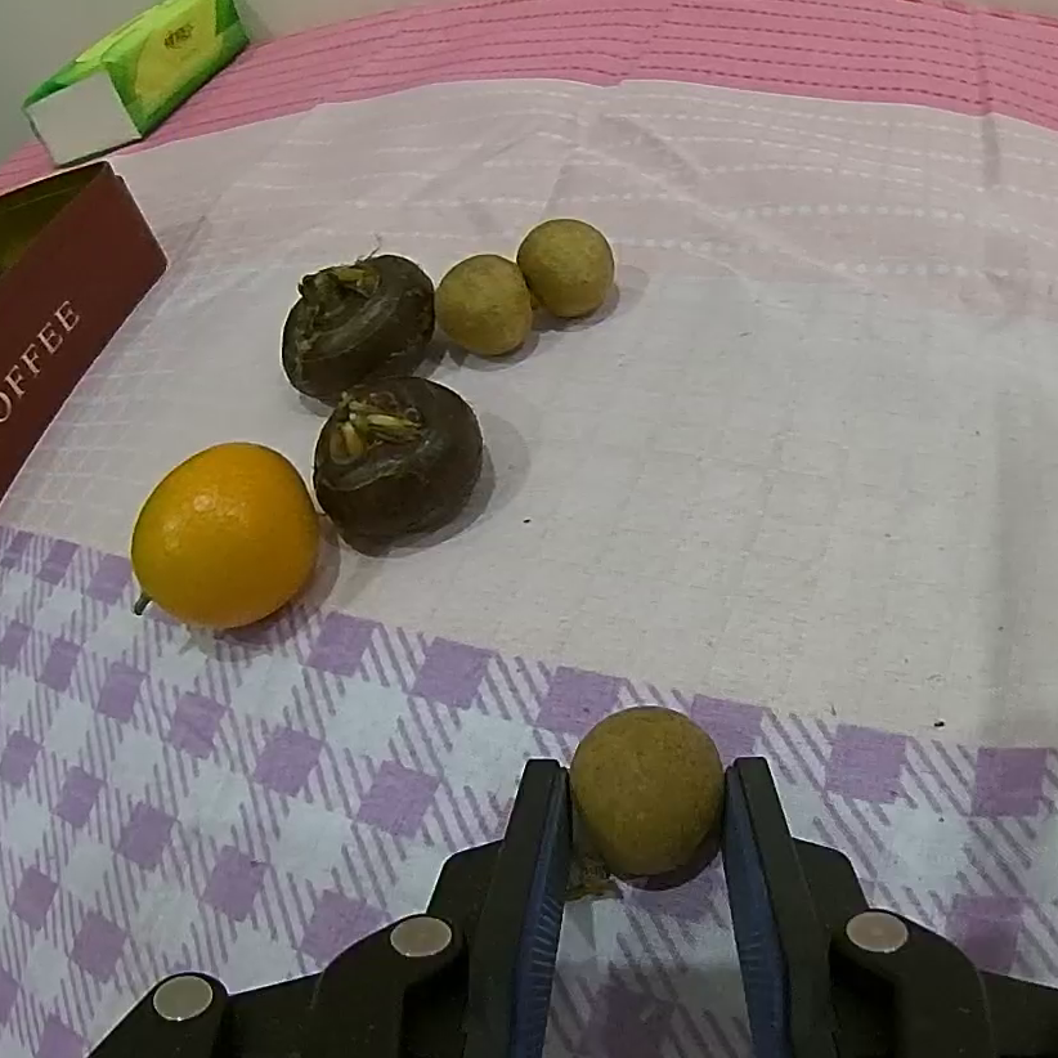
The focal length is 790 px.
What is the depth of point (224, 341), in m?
0.212
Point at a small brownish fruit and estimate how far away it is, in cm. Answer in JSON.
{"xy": [644, 775], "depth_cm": 10.9}
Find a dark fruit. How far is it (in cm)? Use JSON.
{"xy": [358, 322], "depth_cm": 17.3}
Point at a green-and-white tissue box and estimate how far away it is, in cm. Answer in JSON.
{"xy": [121, 89], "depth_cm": 31.9}
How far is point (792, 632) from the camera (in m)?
0.143
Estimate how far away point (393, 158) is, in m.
0.259
